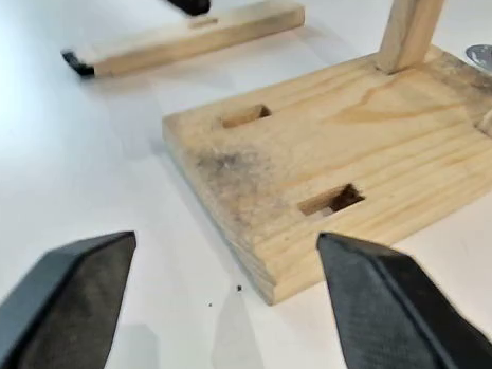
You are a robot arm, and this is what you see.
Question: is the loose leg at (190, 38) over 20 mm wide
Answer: yep

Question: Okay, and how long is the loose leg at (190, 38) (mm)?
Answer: around 237 mm

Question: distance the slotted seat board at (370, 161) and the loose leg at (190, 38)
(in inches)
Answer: around 8.2 in

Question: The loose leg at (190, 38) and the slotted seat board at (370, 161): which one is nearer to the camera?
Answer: the slotted seat board

